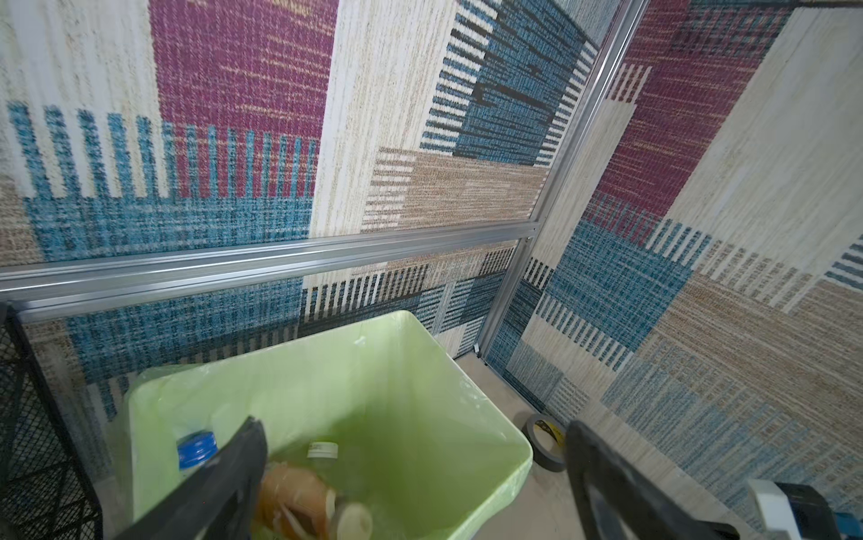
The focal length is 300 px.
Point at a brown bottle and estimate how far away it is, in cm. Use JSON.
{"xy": [301, 509], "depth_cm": 31.4}
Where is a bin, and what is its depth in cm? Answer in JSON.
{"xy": [364, 385], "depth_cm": 42.1}
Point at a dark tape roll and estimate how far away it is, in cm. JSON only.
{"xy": [553, 462], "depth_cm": 61.8}
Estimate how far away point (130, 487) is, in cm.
19.1
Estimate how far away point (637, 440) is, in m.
0.643
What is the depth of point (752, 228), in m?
0.479
